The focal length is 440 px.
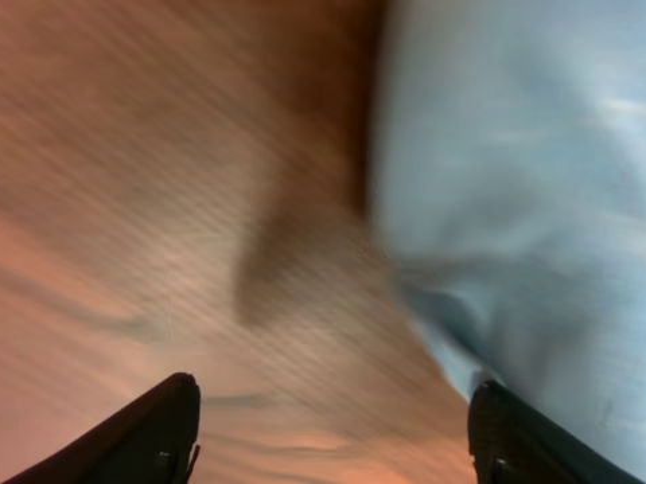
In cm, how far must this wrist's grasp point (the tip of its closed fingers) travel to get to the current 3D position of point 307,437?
4.0

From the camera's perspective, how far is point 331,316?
0.11m

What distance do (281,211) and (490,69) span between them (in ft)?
0.17

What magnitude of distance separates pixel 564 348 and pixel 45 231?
0.13 meters

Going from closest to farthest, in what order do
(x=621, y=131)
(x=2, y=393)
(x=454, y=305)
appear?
(x=621, y=131), (x=454, y=305), (x=2, y=393)

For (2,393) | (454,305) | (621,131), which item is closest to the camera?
(621,131)

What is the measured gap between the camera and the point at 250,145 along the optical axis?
0.305 feet

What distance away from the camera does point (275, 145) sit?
0.304ft

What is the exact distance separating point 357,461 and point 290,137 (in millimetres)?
96

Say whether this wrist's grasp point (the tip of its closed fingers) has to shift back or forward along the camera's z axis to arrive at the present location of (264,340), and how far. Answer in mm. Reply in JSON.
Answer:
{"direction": "forward", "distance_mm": 19}

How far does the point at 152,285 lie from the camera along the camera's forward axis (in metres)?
0.11

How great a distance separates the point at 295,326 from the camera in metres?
0.11

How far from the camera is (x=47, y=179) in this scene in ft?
0.33

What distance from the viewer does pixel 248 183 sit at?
97mm

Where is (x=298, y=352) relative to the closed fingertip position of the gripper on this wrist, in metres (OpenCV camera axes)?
(-0.009, -0.005, 0.019)

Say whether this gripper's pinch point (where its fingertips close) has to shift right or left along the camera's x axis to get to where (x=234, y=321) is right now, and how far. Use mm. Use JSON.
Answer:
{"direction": "left", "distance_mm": 25}

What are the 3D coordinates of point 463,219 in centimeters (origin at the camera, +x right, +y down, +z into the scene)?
(3.1, -0.5, 9.6)

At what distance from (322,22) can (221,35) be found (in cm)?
2.0

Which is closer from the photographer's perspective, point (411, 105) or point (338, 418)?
point (411, 105)

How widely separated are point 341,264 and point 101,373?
0.250 feet

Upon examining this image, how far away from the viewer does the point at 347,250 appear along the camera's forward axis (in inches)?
3.97

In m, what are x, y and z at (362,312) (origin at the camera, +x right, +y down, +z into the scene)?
(0.010, 0.017, 0.107)

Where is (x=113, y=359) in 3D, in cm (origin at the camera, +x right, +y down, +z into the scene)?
(-5.7, 3.2, 12.1)

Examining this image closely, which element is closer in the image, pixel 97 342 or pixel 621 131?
pixel 621 131

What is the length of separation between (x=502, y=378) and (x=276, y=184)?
7.6 centimetres

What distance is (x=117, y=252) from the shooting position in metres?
0.11

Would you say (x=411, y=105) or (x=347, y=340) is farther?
(x=347, y=340)
